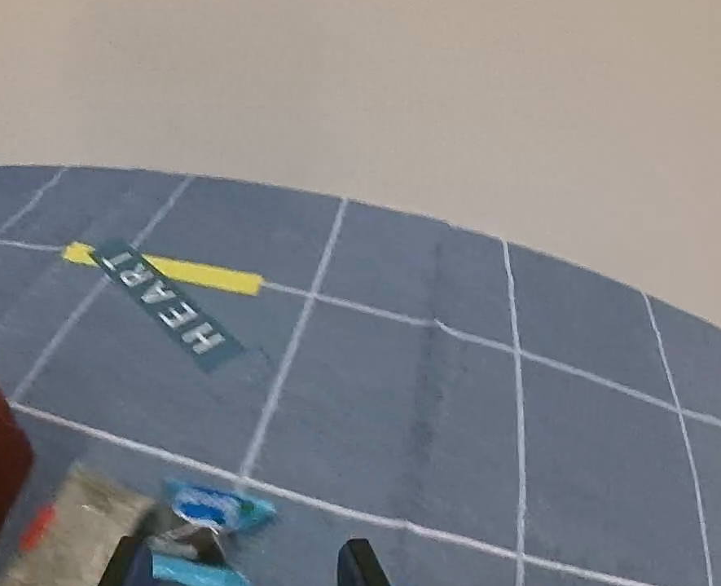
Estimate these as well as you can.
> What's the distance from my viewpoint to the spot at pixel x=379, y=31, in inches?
12.2
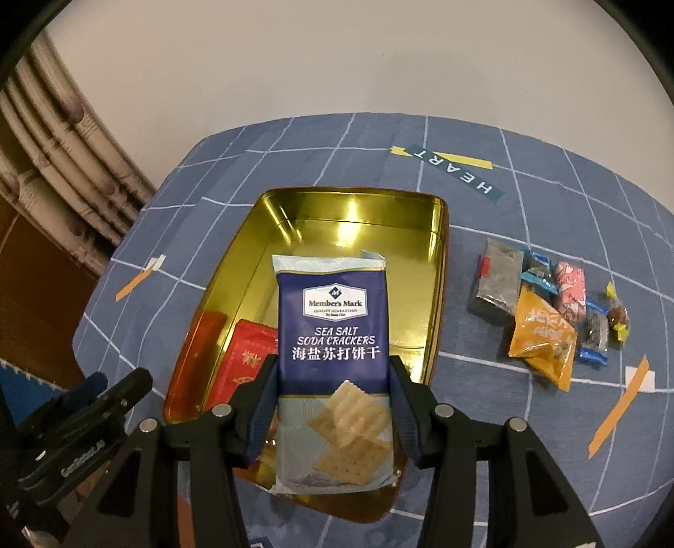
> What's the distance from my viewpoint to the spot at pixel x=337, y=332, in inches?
4.5
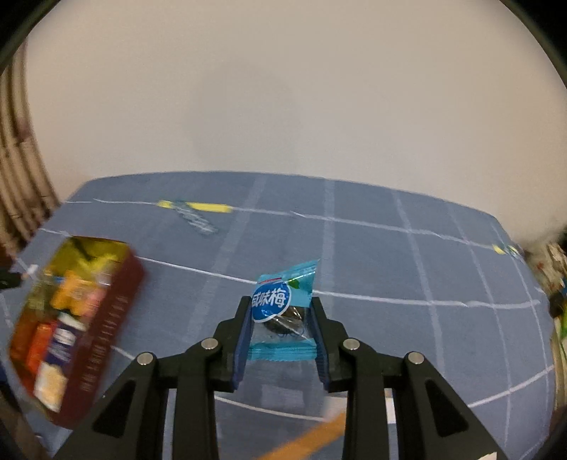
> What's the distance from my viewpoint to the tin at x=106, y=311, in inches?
6.2
